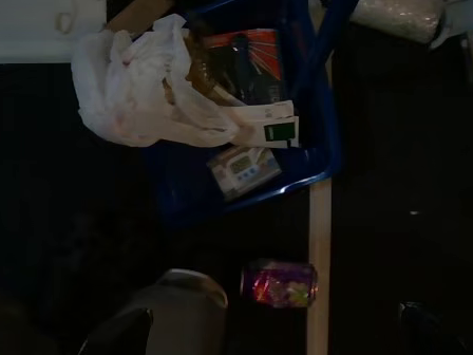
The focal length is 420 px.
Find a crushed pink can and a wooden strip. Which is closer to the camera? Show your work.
Crushed pink can: at (280, 284), depth ≈ 58.3 cm
Wooden strip: at (318, 346), depth ≈ 64.1 cm
Compare the depths: 58.3 < 64.1
Closer: crushed pink can
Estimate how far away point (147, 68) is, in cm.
50.2
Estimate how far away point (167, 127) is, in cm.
52.0
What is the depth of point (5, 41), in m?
0.65
